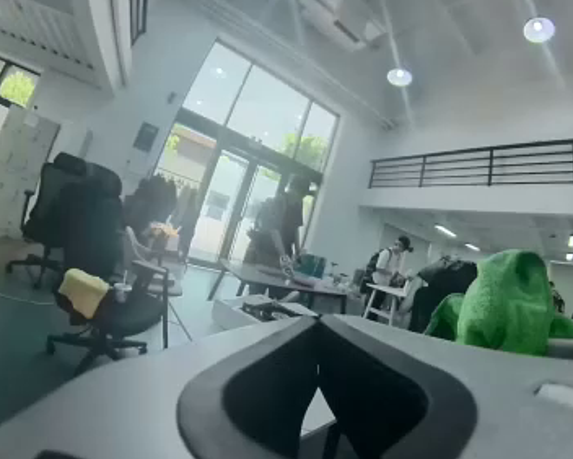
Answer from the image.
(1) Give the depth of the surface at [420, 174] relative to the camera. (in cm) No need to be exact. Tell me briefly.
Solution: The estimated depth of the surface at [420, 174] from the camera is 464cm.
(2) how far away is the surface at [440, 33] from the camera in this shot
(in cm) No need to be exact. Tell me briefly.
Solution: The camera is separated from the surface at [440, 33] by 335cm.
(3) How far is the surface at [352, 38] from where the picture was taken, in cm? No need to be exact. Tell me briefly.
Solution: The camera sees the surface at [352, 38] at a depth of 336cm.
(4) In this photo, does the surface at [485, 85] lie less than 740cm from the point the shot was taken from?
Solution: Yes.
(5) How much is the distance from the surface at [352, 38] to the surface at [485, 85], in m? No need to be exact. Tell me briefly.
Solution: The Euclidean distance from the surface at [352, 38] to the surface at [485, 85] measures 3.04m.
